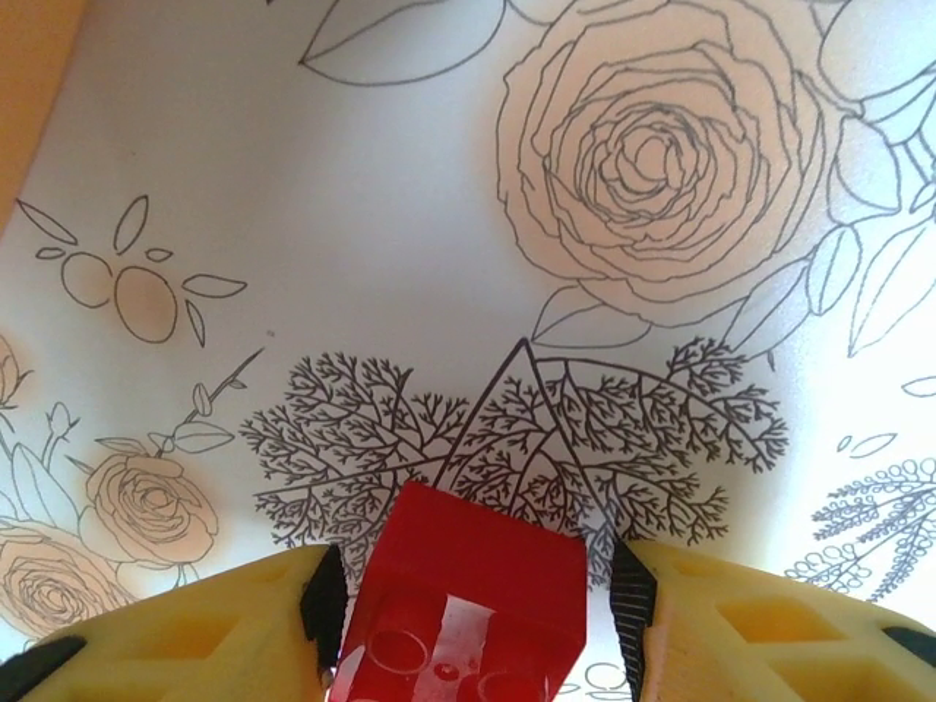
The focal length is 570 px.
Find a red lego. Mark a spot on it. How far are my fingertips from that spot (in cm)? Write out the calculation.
Where the fingertips would meet: at (479, 568), depth ≈ 9.3 cm
Red lego: at (470, 614), depth ≈ 7.7 cm
Ahead = object depth − fingertip depth = 7.7 − 9.3 = -1.6 cm
Right of the fingertips ≈ -0.1 cm
Down from the fingertips ≈ 0.0 cm
Straight-line distance = √(ahead² + right² + down²) = √((-1.6)² + (-0.1)² + 0.0²) = 1.6 cm
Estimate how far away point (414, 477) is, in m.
0.093
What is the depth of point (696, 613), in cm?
6.6
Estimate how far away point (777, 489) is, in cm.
8.2
